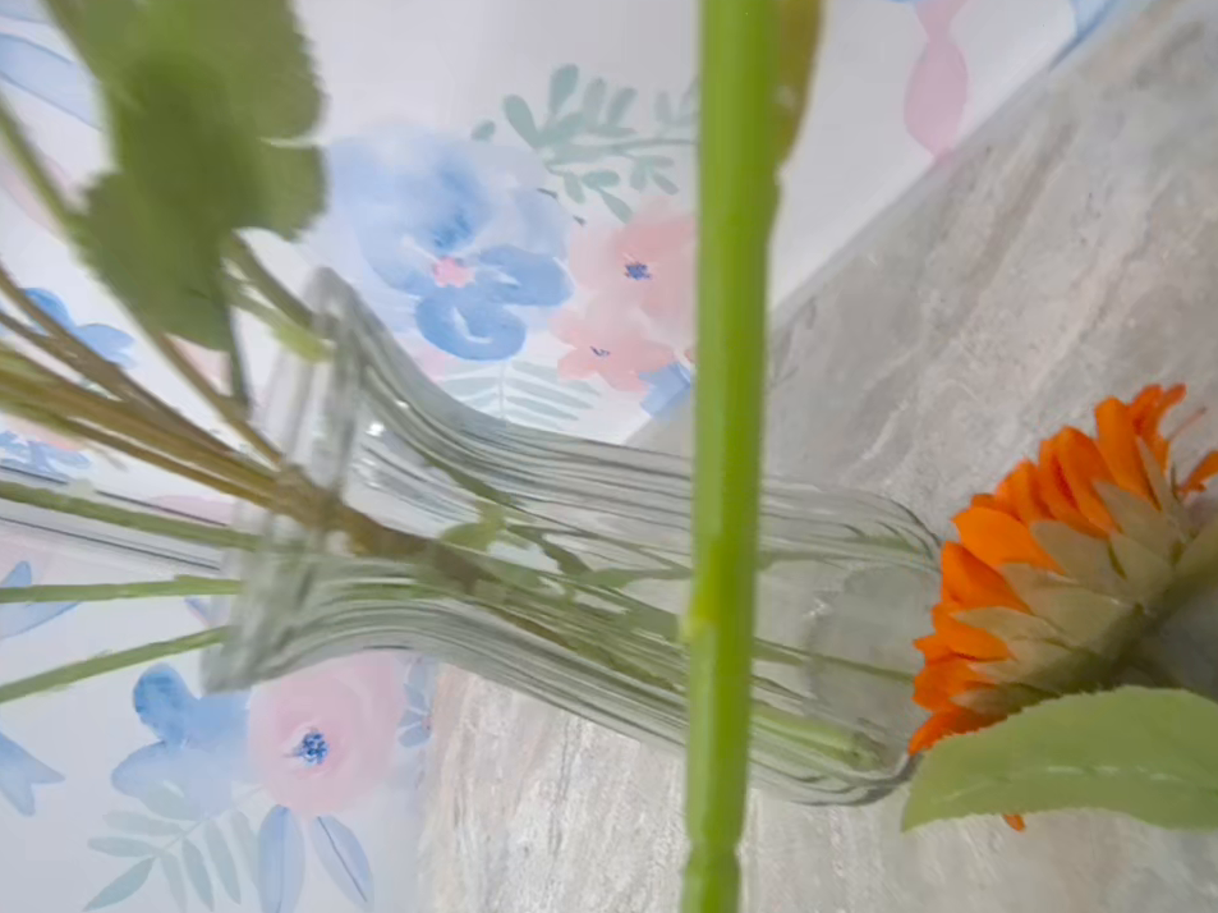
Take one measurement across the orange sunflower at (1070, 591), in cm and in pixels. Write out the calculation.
Physical span: about 4.8 cm
Edges: (994, 490), (1123, 660)
Span in the image = sqrt((1123 - 994)^2 + (660 - 490)^2) = 213 px
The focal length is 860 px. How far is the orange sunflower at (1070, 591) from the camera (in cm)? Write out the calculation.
Distance from the camera = focal length * physical span / span in the image = 860 * 4.8 / 213 = 19.4 cm
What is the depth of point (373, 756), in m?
0.765
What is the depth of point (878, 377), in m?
0.369
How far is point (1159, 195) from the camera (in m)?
0.275
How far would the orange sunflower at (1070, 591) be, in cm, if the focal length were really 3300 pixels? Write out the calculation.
Distance from the camera = focal length * physical span / span in the image = 3300 * 4.8 / 213 = 74.4 cm
